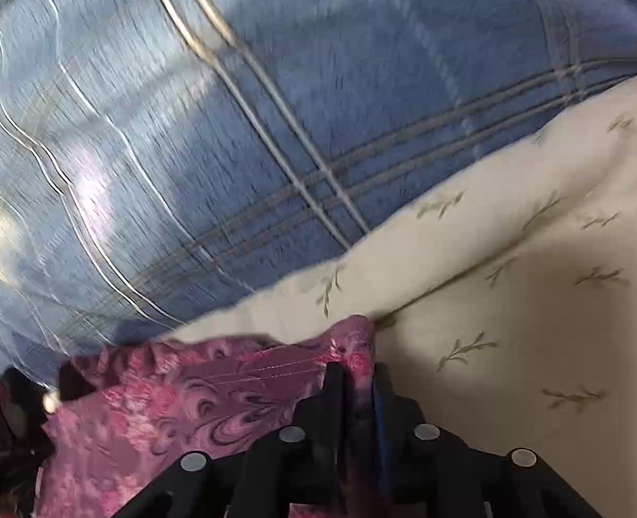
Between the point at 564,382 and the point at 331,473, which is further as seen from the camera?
the point at 564,382

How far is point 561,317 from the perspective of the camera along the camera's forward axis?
4.12 inches

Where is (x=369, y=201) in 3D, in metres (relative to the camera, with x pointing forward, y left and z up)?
(0.150, -0.024, 0.028)

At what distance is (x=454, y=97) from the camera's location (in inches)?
4.60

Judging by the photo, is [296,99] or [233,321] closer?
[296,99]

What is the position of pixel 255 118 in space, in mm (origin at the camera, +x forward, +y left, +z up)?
(131, 29, 63)

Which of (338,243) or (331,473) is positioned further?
(338,243)

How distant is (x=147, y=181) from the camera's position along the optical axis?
0.154 metres

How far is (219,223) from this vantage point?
0.165 m

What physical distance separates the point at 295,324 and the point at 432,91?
0.446 feet

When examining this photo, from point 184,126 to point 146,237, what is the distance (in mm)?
73

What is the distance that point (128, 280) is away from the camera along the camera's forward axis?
0.625ft

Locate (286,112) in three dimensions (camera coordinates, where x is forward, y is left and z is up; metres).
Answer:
(0.129, 0.015, 0.064)

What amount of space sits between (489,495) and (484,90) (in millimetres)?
150

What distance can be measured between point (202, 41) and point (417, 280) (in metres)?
0.148

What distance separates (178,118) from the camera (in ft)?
0.434

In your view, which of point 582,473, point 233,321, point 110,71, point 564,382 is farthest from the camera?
point 233,321

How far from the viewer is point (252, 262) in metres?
0.177

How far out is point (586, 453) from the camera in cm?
6.7

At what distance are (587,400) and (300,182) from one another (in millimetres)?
155

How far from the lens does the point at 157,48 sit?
0.361 ft

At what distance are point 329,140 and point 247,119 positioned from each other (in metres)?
0.039

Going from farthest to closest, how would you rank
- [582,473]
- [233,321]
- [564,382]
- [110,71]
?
[233,321] → [110,71] → [564,382] → [582,473]
